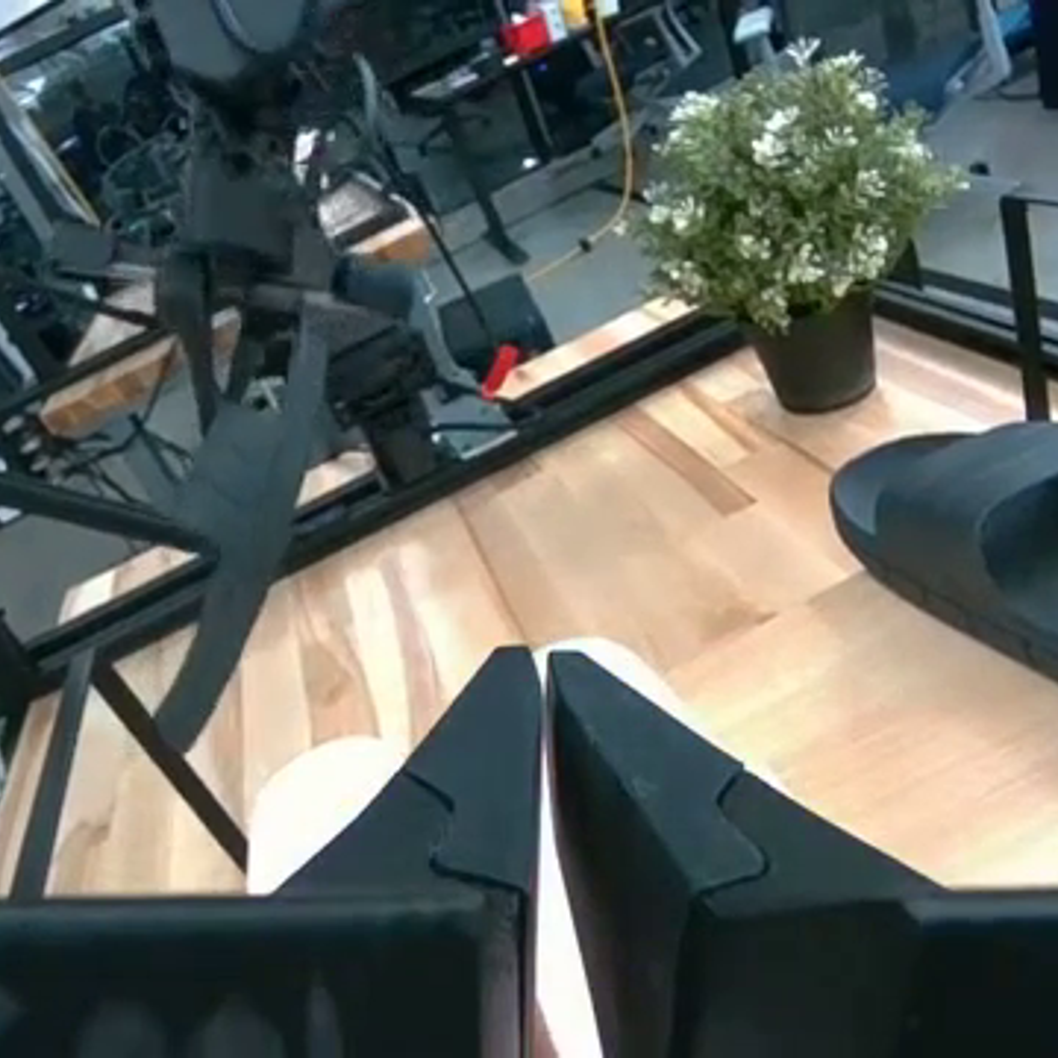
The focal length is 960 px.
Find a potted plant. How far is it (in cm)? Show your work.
Pixel: (806, 180)
Opposite edges: (662, 161), (893, 264)
Size in the image = √((893 − 662)² + (264 − 161)²) = 253 px
True size ≈ 15.3 cm
Distance = focal length × true size ÷ size in the image = 960 × 15.3 ÷ 253 = 58.1 cm
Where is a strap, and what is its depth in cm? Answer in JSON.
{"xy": [936, 509], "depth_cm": 38.3}
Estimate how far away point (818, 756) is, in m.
0.369
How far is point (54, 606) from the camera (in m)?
0.922
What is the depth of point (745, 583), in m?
0.538
